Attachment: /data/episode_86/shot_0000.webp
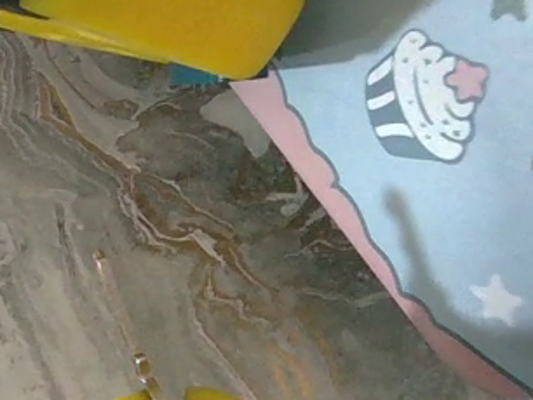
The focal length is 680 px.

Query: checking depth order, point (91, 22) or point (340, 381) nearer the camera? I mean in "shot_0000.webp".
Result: point (91, 22)
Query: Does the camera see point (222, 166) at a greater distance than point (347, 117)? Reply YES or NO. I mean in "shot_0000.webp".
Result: YES
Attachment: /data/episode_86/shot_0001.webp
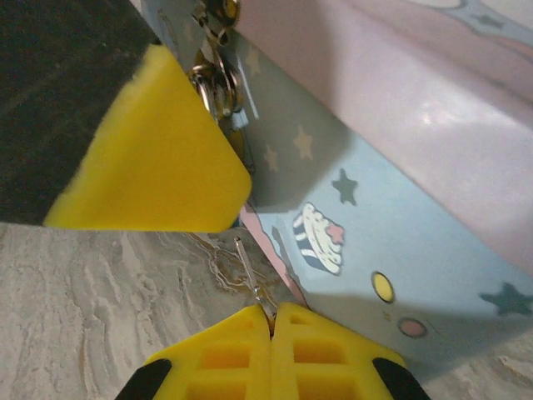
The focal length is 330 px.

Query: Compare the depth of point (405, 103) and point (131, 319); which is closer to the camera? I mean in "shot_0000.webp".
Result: point (405, 103)
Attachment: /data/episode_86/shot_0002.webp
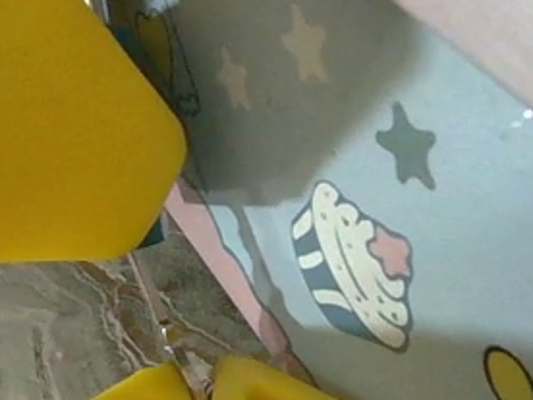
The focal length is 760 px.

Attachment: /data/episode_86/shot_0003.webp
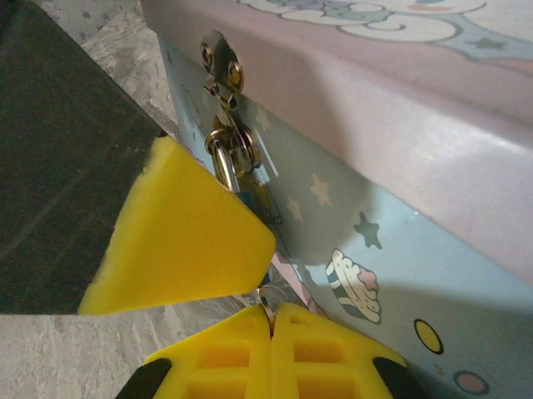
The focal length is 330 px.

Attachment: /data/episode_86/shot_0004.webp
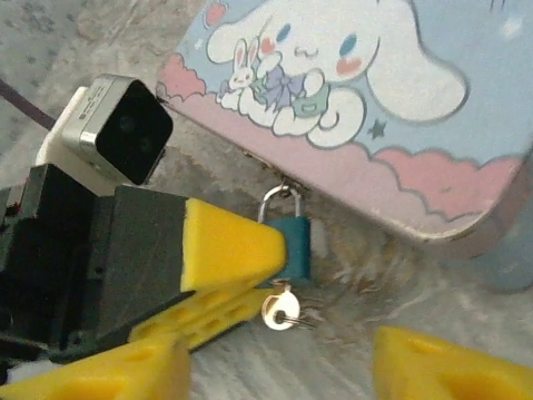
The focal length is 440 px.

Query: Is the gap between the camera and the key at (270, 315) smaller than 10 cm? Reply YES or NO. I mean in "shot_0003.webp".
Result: YES
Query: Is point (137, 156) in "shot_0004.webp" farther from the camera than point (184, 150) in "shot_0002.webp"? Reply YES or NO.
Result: YES
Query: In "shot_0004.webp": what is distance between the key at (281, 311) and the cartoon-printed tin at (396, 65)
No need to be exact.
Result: around 10 cm
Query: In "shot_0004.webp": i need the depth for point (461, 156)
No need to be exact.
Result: around 11 cm
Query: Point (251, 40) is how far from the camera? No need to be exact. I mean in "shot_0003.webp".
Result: around 6 cm
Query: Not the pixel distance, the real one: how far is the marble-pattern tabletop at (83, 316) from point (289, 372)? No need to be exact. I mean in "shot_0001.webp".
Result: around 14 cm
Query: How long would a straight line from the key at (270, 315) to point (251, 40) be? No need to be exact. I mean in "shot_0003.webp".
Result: around 7 cm
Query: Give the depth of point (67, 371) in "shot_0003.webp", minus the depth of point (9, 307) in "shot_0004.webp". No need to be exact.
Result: 4 cm
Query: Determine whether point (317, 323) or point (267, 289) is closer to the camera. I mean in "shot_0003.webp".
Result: point (317, 323)
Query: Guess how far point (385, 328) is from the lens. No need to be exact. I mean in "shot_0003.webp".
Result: around 6 cm
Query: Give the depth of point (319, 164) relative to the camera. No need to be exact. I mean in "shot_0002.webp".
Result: around 7 cm
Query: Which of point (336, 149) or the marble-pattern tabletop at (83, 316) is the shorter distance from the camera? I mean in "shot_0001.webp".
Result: point (336, 149)
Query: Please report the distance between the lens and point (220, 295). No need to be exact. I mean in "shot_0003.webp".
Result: around 7 cm
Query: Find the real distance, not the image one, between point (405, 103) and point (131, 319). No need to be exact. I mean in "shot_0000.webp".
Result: around 9 cm
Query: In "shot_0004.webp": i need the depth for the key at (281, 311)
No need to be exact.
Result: around 17 cm
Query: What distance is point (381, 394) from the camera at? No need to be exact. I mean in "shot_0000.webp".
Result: around 15 cm
